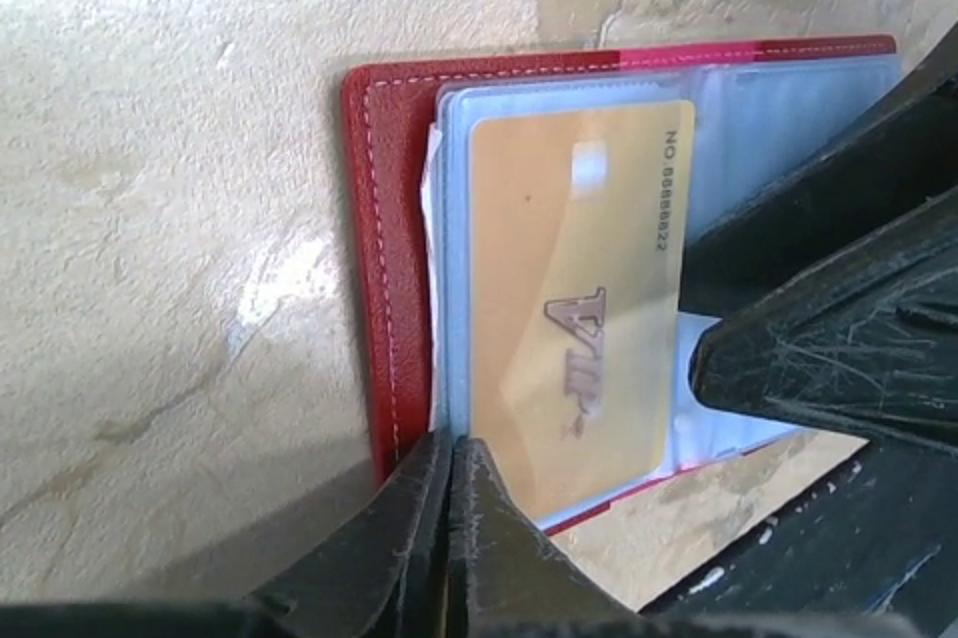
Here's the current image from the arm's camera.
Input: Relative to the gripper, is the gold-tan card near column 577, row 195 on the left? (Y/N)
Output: N
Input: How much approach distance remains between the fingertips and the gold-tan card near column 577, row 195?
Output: About 36 mm
